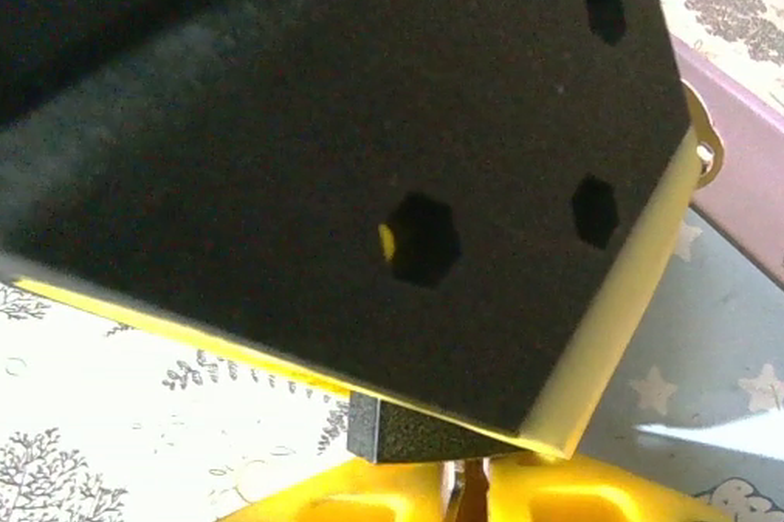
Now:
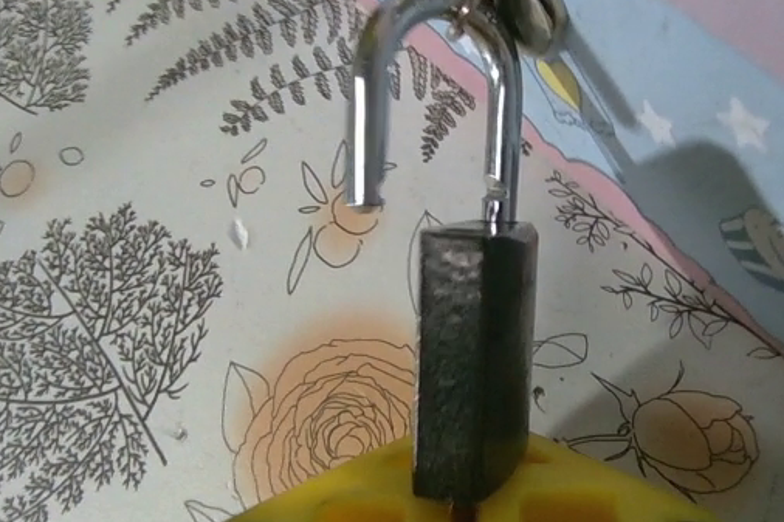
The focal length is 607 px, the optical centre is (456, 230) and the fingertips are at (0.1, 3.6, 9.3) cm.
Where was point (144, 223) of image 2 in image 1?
[66, 449]
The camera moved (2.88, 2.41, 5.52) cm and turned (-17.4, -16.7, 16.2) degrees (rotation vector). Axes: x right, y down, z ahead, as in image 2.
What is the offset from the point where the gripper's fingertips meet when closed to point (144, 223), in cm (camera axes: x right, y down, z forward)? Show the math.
In image 1: (66, 449)
Lens distortion: small
Corrected for the turn = (66, 449) rotated by (17.4, 16.7, -16.2) degrees = (335, 303)
Parallax in x = 335 - 144 = 191 px
Pixels from centre = 335 - 456 = -121 px
Depth = (focal length * move right - pixels from centre * move ahead) / parallax = (607 * 2.88 - (-121) * 5.52) / 191 = (1748.16 - (-667.92)) / 191 = 2416.08 / 191 = 12.6 cm
Right of the camera = (x - centre x) * depth / focal length = (144 - 456) * 12.6 / 607 = -6.5 cm
Down from the camera = (y - centre y) * depth / focal length = (223 - 230) * 12.6 / 607 = -0.1 cm
From the fingertips = (right, down, depth) - fingertips = (-6.5, -0.1, 12.6) - (0.1, 3.6, 9.3) = (-6.6, -3.7, 3.3) cm
Between the fingers? no
